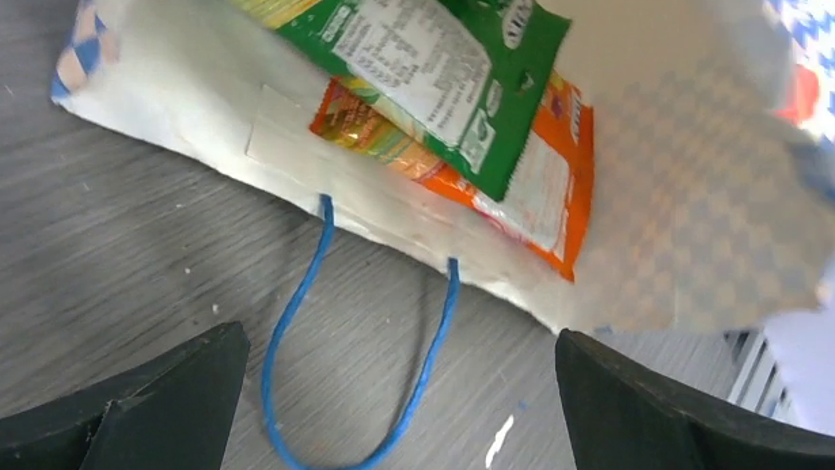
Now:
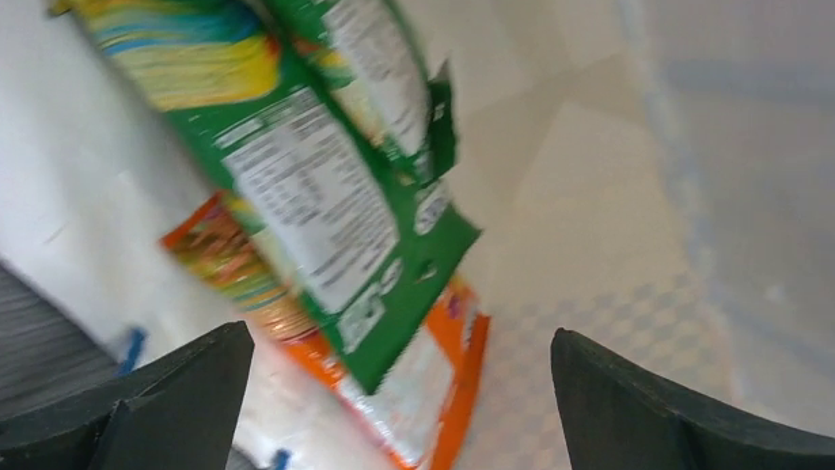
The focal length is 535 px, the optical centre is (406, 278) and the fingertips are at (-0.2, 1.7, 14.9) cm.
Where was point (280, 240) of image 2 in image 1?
[394, 101]
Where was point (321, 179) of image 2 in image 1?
[411, 36]
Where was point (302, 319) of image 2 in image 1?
[430, 158]
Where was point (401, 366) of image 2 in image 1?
[521, 171]
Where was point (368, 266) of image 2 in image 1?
[472, 97]
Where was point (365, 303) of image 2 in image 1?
[478, 128]
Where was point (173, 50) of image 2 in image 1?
out of view
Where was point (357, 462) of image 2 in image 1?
[506, 256]
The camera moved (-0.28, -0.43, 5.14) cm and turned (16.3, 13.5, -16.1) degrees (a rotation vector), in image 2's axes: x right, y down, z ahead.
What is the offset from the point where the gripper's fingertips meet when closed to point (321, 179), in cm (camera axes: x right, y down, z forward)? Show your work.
Same point in image 1: (411, 36)
Lens distortion: small, but the point shifts too little to triangulate reliably
Depth ≈ 20.0 cm
Right of the camera = (x - centre x) × depth / focal length = (321 - 406) × 20.0 / 535 = -3.2 cm
Down from the camera = (y - centre y) × depth / focal length = (179 - 278) × 20.0 / 535 = -3.7 cm
From the fingertips = (right, down, depth) - fingertips = (-3.2, -3.7, 20.0) - (-0.2, 1.7, 14.9) = (-3.0, -5.4, 5.1) cm
Between the fingers? no
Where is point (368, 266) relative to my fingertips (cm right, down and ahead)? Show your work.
Same point in image 1: (472, 97)
Lens distortion: small
With the camera's turn undone = (472, 97) rotated by (-16.3, -13.5, 16.1) degrees = (370, 262)
Disparity in y = 262 - 266 = -4 px, too small to triangulate
Depth ≈ 21.3 cm
Right of the camera = (x - centre x) × depth / focal length = (368 - 406) × 21.3 / 535 = -1.5 cm
Down from the camera = (y - centre y) × depth / focal length = (266 - 278) × 21.3 / 535 = -0.5 cm
From the fingertips = (right, down, depth) - fingertips = (-1.5, -0.5, 21.3) - (-0.2, 1.7, 14.9) = (-1.3, -2.2, 6.4) cm
Between the fingers? no
